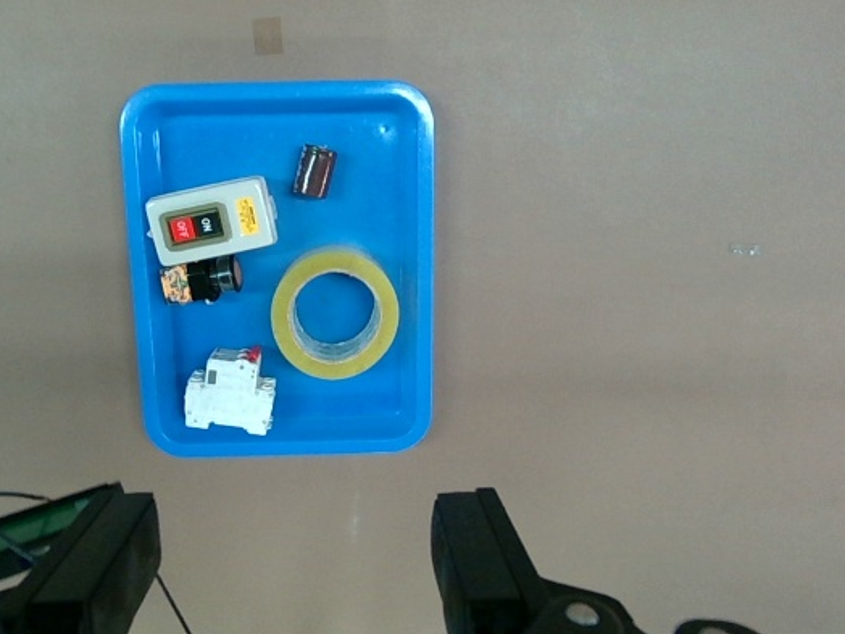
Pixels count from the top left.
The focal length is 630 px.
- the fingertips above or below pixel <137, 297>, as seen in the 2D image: below
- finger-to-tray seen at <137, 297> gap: 41.9 centimeters
